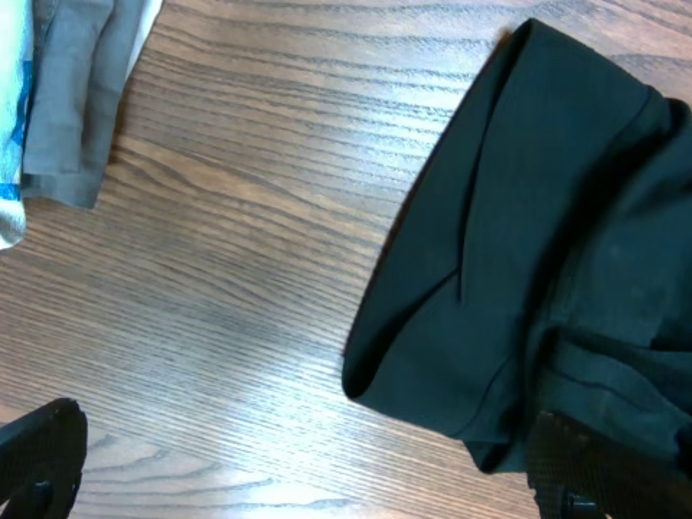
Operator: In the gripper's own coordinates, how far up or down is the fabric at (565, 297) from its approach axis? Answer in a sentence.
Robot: The gripper should go 48 millimeters down.
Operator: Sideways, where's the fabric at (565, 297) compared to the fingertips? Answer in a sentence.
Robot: My estimate is 129 millimeters right.
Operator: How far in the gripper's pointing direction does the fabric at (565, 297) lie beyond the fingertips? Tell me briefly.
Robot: Something like 133 millimeters.
